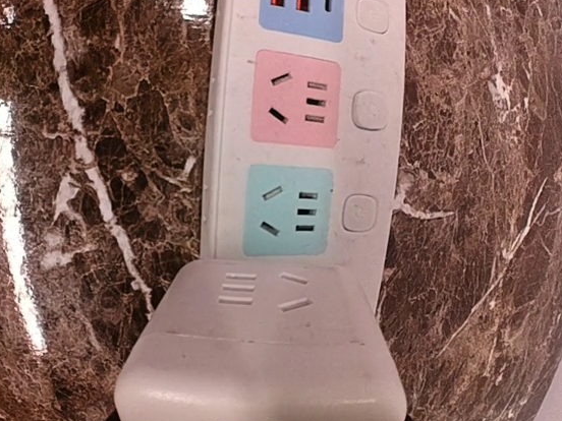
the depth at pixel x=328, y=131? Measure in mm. 129 mm or so.
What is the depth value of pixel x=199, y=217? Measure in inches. It's 5.9 in away.
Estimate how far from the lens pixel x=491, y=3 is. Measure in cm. It's roughly 18.5 cm from the lens.
